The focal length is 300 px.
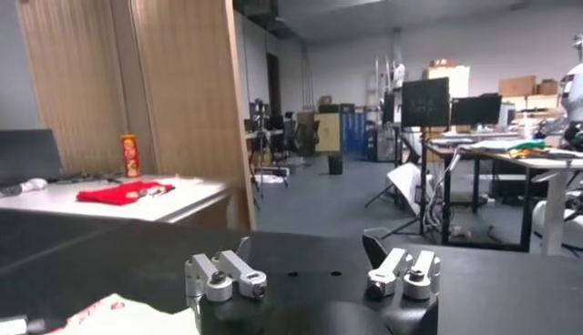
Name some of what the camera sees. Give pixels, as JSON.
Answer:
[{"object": "shirt", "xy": [119, 314]}]

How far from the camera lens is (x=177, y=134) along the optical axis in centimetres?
158.5

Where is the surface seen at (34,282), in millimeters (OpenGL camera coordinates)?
(-435, -184, -498)

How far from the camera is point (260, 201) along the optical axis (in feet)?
12.50

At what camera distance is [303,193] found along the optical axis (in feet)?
13.50

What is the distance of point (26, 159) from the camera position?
1.35m

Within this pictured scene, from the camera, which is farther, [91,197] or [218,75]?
[218,75]

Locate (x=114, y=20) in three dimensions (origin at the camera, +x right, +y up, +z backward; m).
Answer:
(-0.921, 0.782, -1.526)

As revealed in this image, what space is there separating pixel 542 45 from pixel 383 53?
3.21m

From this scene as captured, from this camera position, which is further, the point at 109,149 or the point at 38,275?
the point at 109,149

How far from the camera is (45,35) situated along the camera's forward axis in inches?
62.77

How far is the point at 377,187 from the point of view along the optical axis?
4.23 meters

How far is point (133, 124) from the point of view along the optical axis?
161.5 centimetres

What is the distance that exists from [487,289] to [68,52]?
2.05 meters

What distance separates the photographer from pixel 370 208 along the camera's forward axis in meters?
3.29

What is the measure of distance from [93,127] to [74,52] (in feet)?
1.33

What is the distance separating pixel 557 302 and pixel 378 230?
7.752 ft

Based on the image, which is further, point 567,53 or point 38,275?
point 567,53
